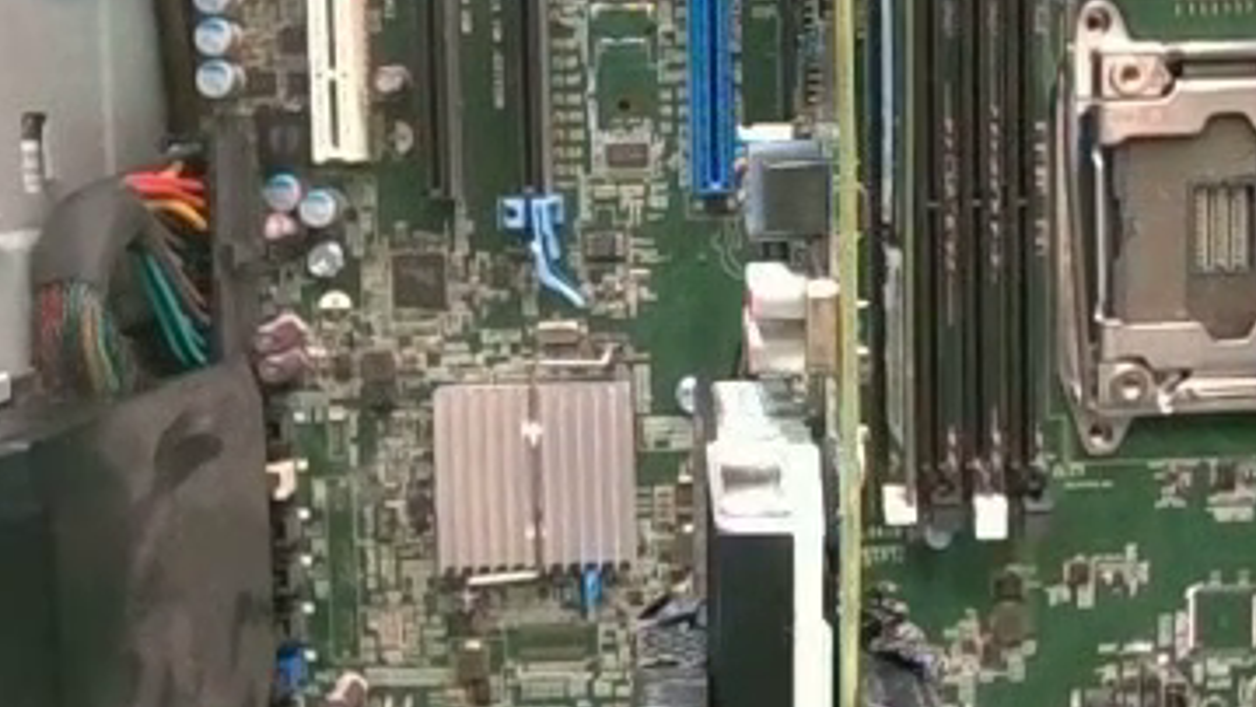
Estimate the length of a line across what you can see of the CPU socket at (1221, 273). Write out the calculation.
Real size ≈ 8.3 cm
Endpoints: (1221, 43), (1221, 411)
Size in the image = 411 - 43 = 368 px
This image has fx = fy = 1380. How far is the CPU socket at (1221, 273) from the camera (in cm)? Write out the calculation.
Depth = focal length * real size / size in the image = 1380 * 8.3 / 368 = 31.1 cm
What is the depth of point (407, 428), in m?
0.314
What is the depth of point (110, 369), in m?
0.244
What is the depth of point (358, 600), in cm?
31.7
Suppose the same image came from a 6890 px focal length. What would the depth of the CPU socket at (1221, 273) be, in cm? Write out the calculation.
Depth = focal length * real size / size in the image = 6890 * 8.3 / 368 = 155.4 cm
